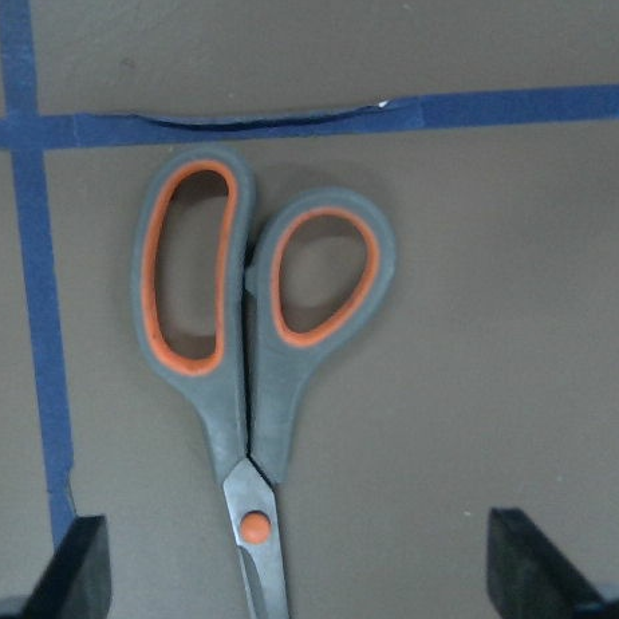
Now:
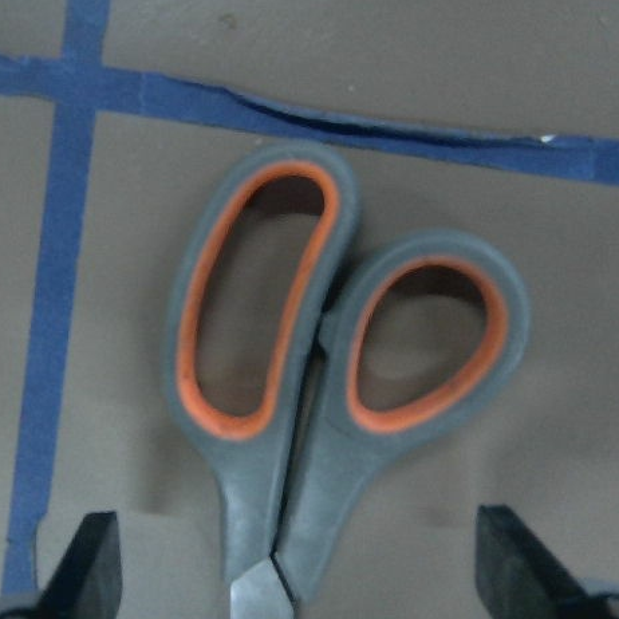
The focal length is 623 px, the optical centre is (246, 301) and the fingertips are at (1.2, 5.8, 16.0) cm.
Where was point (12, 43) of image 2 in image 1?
out of view
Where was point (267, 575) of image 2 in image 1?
[247, 470]
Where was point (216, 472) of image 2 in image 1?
[192, 402]
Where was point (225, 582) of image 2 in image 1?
[218, 483]
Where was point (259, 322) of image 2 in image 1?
[201, 284]
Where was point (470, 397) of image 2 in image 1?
[364, 306]
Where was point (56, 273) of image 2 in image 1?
[40, 281]
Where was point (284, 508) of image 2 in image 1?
[249, 417]
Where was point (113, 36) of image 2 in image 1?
[43, 92]
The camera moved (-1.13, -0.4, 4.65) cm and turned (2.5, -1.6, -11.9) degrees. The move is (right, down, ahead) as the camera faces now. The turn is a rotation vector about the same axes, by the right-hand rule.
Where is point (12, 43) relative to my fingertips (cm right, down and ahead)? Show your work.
Match in image 1: out of view, so can't triangulate
Estimated depth ≈ 14.5 cm
Right of the camera = (x − centre x) × depth ÷ focal length = (12 − 246) × 14.5 ÷ 623 = -5.4 cm
Down from the camera = (y − centre y) × depth ÷ focal length = (43 − 301) × 14.5 ÷ 623 = -6.0 cm
From the fingertips = (right, down, depth) − fingertips = (-5.4, -6.0, 14.5) − (1.2, 5.8, 16.0) = (-6.6, -11.8, -1.5) cm
Between the fingers? no
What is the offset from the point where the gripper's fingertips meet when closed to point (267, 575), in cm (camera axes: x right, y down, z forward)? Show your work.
Match in image 1: (247, 470)
Lens distortion: small
Without the rotation = (247, 470) rotated by (-2.5, 1.6, 11.9) degrees = (226, 498)
Shift in y = 498 − 575 = -77 px
Pixels from centre = 498 − 301 = 197 px
Depth = (focal length × move down − pixels from centre × move ahead) ÷ shift = (623 × (-0.4) − 197 × 4.65) ÷ (-77) = (-249.2 − 916.05) ÷ (-77) = -1165.25 ÷ (-77) = 15.1 cm
Right of the camera = (x − centre x) × depth ÷ focal length = (267 − 246) × 15.1 ÷ 623 = 0.5 cm
Down from the camera = (y − centre y) × depth ÷ focal length = (575 − 301) × 15.1 ÷ 623 = 6.6 cm
From the fingertips = (right, down, depth) − fingertips = (0.5, 6.6, 15.1) − (1.2, 5.8, 16.0) = (-0.7, 0.8, -0.9) cm
Between the fingers? yes
